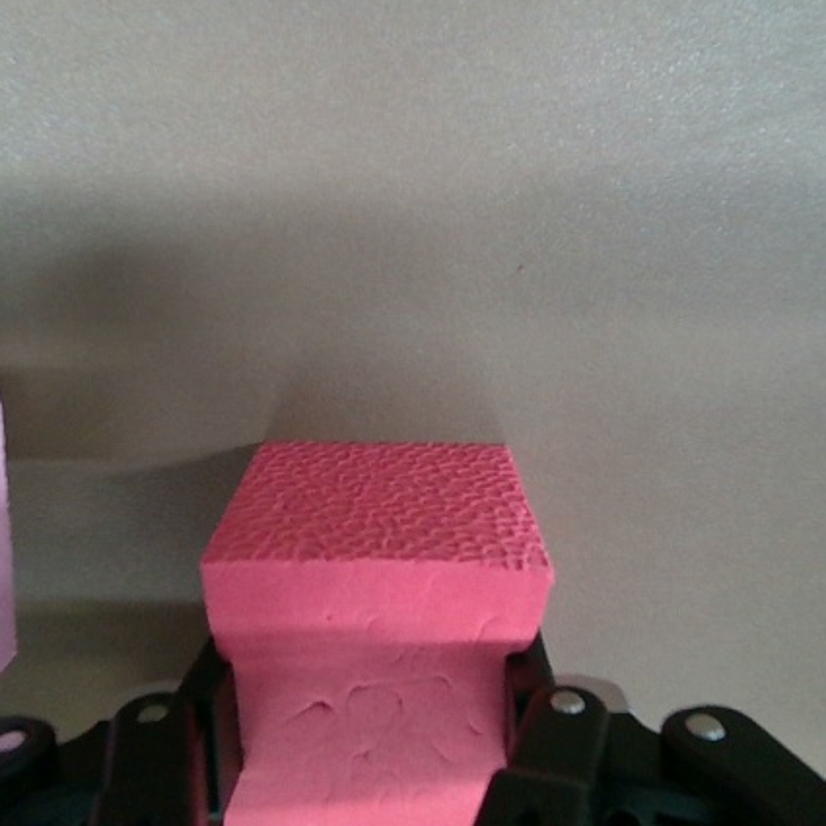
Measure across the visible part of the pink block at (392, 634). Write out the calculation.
Physical span: about 5.3 cm
Edges: (214, 634), (533, 634)
Apparent span = 533 - 214 = 319 px
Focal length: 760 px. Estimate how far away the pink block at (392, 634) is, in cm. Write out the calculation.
Distance from the camera = focal length * physical span / apparent span = 760 * 5.3 / 319 = 12.6 cm
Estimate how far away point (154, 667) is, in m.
0.194
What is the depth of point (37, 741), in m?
0.105
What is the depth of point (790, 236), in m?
0.175
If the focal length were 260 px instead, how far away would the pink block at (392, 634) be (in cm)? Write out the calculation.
Distance from the camera = focal length * physical span / apparent span = 260 * 5.3 / 319 = 4.3 cm
